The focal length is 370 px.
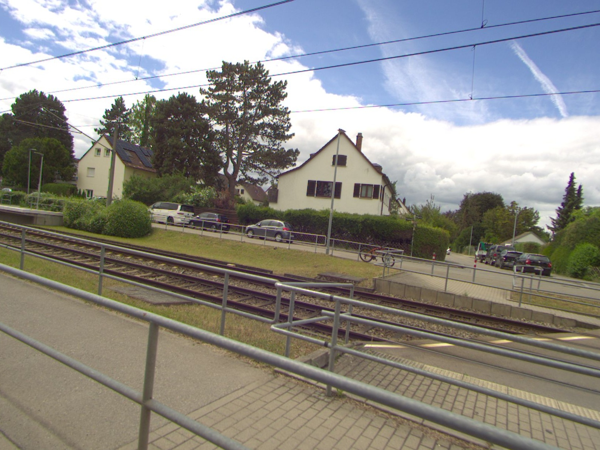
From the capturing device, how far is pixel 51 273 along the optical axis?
7.67 m

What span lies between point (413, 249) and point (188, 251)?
14.8 metres

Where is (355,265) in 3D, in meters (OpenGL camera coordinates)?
(2.46, -1.74, -16.48)

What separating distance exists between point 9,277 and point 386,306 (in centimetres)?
825

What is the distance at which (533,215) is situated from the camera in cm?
6043

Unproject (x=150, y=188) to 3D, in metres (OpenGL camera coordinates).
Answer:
(-15.06, 3.49, -37.05)

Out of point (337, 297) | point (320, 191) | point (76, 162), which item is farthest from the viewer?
point (76, 162)

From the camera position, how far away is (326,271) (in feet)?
48.5

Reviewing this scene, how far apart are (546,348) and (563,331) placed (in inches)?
104

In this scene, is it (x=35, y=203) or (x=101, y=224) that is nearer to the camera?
(x=101, y=224)

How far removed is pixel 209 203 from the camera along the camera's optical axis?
3446cm

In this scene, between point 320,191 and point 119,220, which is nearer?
point 119,220

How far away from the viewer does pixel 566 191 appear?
5356 centimetres

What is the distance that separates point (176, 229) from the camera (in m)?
27.3

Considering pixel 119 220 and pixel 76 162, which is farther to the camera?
pixel 76 162

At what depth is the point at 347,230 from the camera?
87.7 ft

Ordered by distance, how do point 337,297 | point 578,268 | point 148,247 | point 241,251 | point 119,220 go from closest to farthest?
point 337,297, point 148,247, point 241,251, point 119,220, point 578,268

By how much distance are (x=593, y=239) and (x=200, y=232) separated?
27.7 meters

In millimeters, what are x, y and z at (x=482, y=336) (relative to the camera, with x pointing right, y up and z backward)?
(4028, -2373, -8220)

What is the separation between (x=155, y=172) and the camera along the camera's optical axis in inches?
2120

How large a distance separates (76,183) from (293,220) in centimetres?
3924

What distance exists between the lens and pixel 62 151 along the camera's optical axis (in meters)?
51.2

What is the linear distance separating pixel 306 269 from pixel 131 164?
42.9 metres
